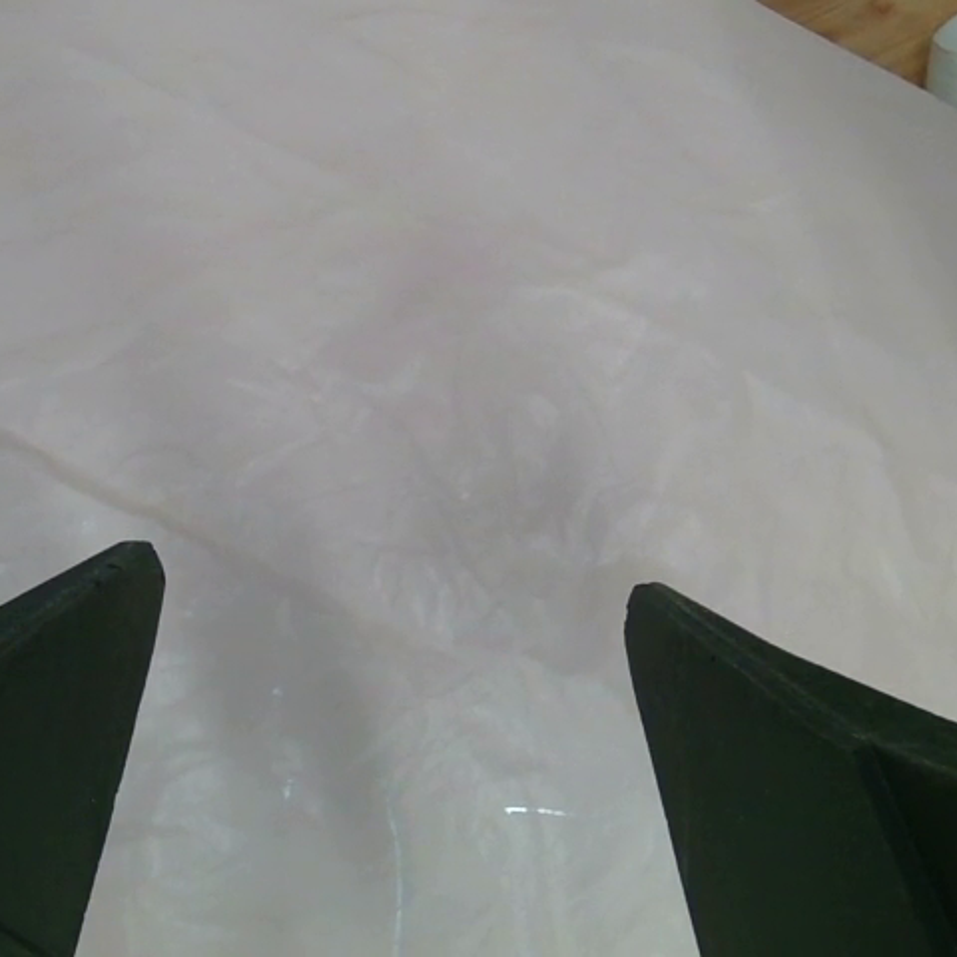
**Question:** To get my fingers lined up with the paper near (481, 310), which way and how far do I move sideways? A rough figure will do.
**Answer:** Estimate: 0.03 meters to the right.

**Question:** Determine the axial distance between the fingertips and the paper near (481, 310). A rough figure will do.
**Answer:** Looks like 0.16 meters.

